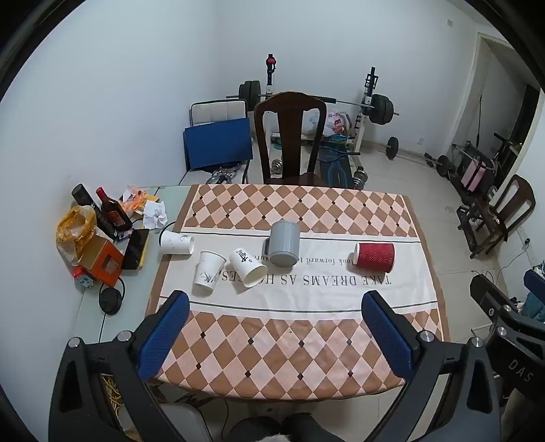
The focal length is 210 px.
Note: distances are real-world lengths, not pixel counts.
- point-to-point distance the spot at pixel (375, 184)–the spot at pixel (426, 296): 151.6 centimetres.
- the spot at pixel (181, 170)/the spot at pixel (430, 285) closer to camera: The spot at pixel (430, 285).
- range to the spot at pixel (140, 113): 63.9 centimetres.
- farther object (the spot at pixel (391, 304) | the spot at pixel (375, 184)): The spot at pixel (375, 184).
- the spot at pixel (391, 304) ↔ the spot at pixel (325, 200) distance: 37.5 centimetres.
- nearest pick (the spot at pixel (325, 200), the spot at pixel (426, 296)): The spot at pixel (426, 296).
